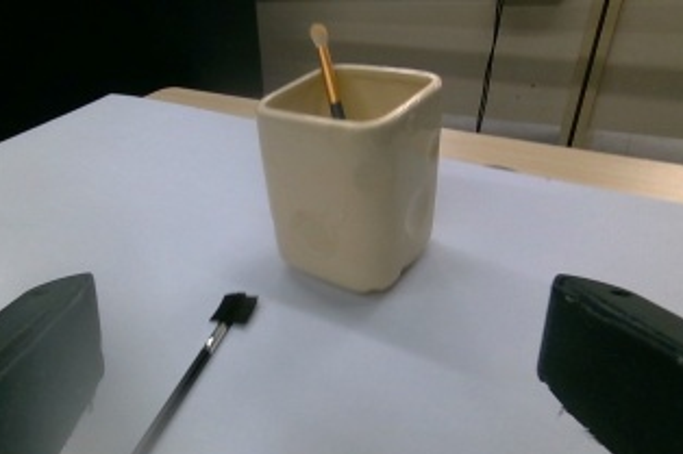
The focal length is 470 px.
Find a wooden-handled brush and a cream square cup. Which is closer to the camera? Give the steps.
Wooden-handled brush: pixel (325, 68), depth ≈ 28.3 cm
Cream square cup: pixel (351, 172), depth ≈ 23.1 cm
Depths: 23.1 < 28.3
Closer: cream square cup
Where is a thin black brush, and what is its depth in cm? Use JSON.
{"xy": [181, 392], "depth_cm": 24.7}
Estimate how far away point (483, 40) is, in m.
1.33
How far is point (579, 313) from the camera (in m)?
0.08
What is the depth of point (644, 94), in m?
1.21
